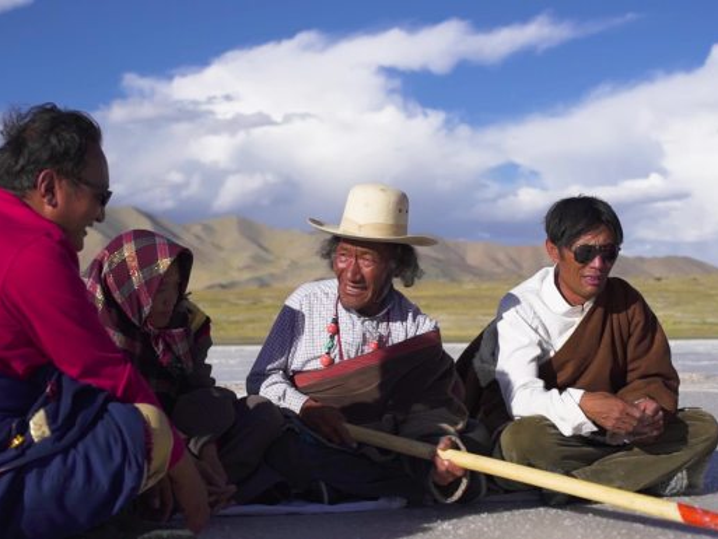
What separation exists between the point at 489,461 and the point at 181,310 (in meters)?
1.26

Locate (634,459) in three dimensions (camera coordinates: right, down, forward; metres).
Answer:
(1.08, 0.74, 4.27)

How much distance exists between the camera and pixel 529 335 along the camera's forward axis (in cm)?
439

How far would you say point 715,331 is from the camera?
71.7ft

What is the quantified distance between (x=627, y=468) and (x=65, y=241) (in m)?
2.45

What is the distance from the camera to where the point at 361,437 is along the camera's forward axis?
159 inches

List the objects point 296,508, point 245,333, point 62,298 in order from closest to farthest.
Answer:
point 62,298
point 296,508
point 245,333

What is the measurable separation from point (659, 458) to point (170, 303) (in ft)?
6.54

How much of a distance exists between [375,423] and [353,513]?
0.37m

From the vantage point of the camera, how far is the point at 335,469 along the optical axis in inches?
163

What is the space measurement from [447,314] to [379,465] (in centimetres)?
2523

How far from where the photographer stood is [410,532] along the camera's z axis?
3.83m

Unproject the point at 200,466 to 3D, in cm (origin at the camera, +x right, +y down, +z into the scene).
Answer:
(-55, 68, 372)

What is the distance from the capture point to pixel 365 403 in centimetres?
432

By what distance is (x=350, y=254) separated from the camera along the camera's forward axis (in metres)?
4.33

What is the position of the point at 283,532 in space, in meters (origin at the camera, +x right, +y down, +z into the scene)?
(-0.27, 0.94, 3.84)

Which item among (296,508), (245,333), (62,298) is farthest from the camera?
(245,333)

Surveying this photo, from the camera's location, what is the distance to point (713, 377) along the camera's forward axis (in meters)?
9.29

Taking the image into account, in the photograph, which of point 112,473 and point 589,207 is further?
point 589,207

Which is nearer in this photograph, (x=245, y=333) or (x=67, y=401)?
(x=67, y=401)

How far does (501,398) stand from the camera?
15.1ft

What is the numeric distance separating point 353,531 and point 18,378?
1479 millimetres
